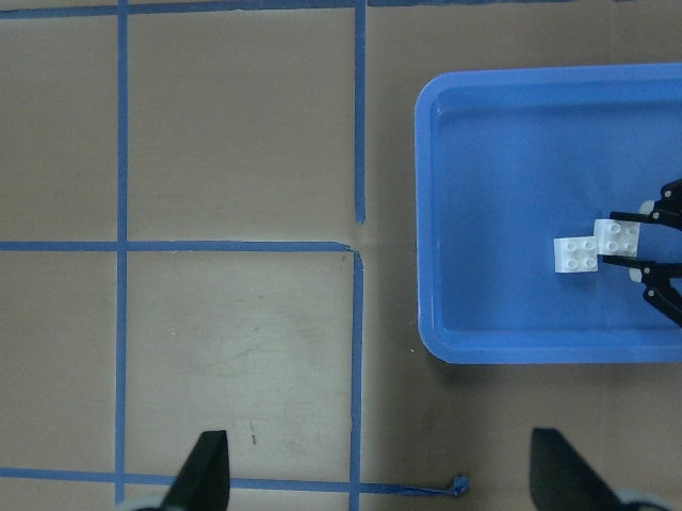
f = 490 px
The forward offset of the white block @ <573, 252> from the gripper's fingertips along the approach axis is 0.303 m.
The forward offset of the blue tray @ <531, 153> from the gripper's fingertips along the approach axis is 0.333 m.
Compared with the jaws, the blue tray @ <531, 153> is off to the right.
The side-to-side move that centers the gripper on the white block @ <573, 252> is 0.198 m to the right.
Relative to where the jaws point in the wrist view, the white block @ <573, 252> is 0.028 m up.
In the gripper's frame, the blue tray @ <531, 153>'s up/down displacement from the approach line is 0.121 m up.
